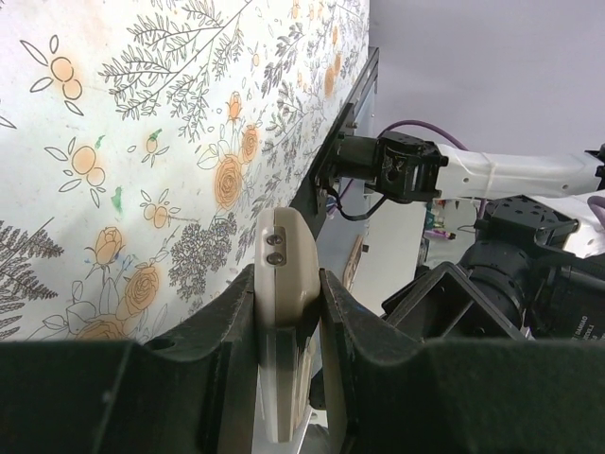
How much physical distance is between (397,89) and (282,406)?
72.2 cm

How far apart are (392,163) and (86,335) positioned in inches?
16.41

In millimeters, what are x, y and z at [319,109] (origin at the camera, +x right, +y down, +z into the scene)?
(29, -148, 454)

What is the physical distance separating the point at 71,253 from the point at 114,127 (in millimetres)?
62

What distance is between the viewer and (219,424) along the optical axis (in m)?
0.064

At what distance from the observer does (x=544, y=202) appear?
34.3 centimetres

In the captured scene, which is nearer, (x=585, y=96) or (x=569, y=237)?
(x=569, y=237)

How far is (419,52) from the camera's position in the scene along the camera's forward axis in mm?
678

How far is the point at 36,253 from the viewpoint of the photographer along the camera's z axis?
0.486ft

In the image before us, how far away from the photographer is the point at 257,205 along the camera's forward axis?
338mm

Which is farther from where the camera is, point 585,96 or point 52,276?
point 585,96

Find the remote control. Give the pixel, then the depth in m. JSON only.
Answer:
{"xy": [285, 248], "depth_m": 0.125}

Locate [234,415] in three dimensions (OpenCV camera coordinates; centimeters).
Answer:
(-1.2, 3.7, 7.4)

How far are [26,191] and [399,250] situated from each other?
2.778 meters

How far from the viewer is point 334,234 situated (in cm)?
66.4

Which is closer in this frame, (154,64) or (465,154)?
(154,64)

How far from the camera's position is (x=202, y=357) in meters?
0.056

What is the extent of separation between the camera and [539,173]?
46.2 cm
